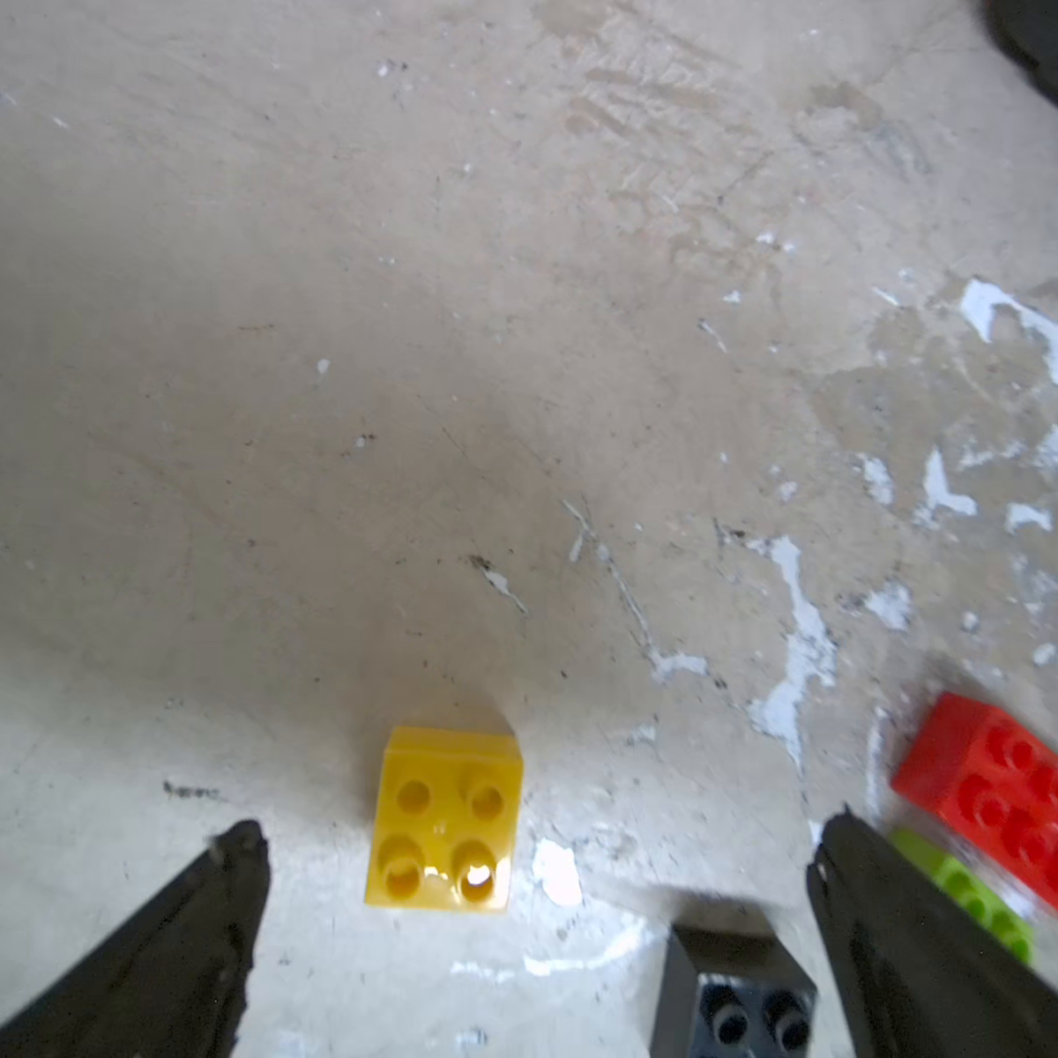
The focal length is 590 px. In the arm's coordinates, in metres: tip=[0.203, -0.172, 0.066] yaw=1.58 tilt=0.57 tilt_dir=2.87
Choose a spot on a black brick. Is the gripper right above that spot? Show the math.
Black brick: pixel (732, 991)
Spot straight below the gripper: (524, 767)
Error right in the image ≈ 0.050 m
Error up in the image ≈ -0.051 m
Image right, in the arm's axes = (cos(yaw), sin(yaw)) = (cos(1.58), sin(1.58)) = (-0.009, 1.000)
Image up, in the arm's axes = (-sin(yaw), cos(yaw)) = (-1.000, -0.009)
Move = error right × image right + error up × image up = 0.050 × (-0.009, 1.000) + (-0.051) × (-1.000, -0.009) = (0.051, 0.050) m
New position = tip + move = (0.203, -0.172) + (0.051, 0.050) = (0.254, -0.122) m
Length of the move = √(0.051² + 0.050²) = 0.071 m
Lined up (within 0.02 m)? 0.071 ≥ 0.02, so no
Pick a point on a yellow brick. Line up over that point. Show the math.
Yellow brick: pixel (443, 818)
Spot straight below the gripper: (524, 767)
Error right in the image ≈ -0.018 m
Error up in the image ≈ -0.009 m
Image right, in the arm's axes = (cos(yaw), sin(yaw)) = (cos(1.58), sin(1.58)) = (-0.009, 1.000)
Image up, in the arm's axes = (-sin(yaw), cos(yaw)) = (-1.000, -0.009)
Move = error right × image right + error up × image up = -0.018 × (-0.009, 1.000) + (-0.009) × (-1.000, -0.009) = (0.009, -0.018) m
New position = tip + move = (0.203, -0.172) + (0.009, -0.018) = (0.212, -0.190) m
Length of the move = √(0.009² + (-0.018)²) = 0.02012 m
Lined up already (within 0.02 m)? 0.02012 ≥ 0.02, so no
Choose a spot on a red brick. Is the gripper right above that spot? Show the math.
Red brick: pixel (1028, 815)
Spot straight below the gripper: (524, 767)
Error right in the image ≈ 0.134 m
Error up in the image ≈ -0.019 m
Image right, in the arm's axes = (cos(yaw), sin(yaw)) = (cos(1.58), sin(1.58)) = (-0.009, 1.000)
Image up, in the arm's axes = (-sin(yaw), cos(yaw)) = (-1.000, -0.009)
Move = error right × image right + error up × image up = 0.134 × (-0.009, 1.000) + (-0.019) × (-1.000, -0.009) = (0.018, 0.134) m
New position = tip + move = (0.203, -0.172) + (0.018, 0.134) = (0.221, -0.038) m
Length of the move = √(0.018² + 0.134²) = 0.135 m
Lined up (within 0.02 m)? 0.135 ≥ 0.02, so no
